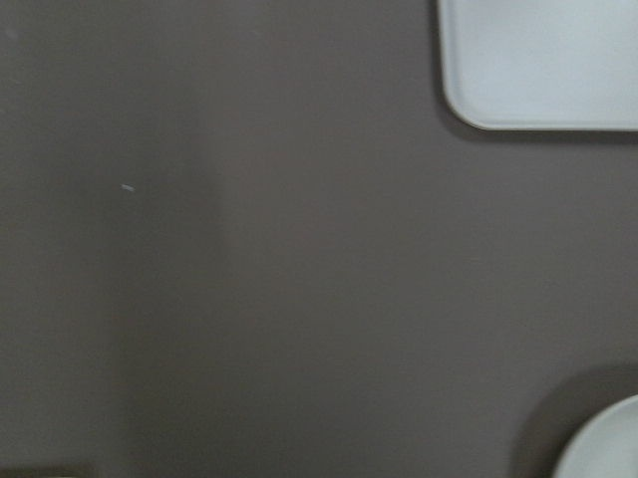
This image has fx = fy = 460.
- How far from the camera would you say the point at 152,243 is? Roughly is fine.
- 37cm
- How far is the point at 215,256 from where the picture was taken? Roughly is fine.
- 36cm
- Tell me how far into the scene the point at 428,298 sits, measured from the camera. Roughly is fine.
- 36cm
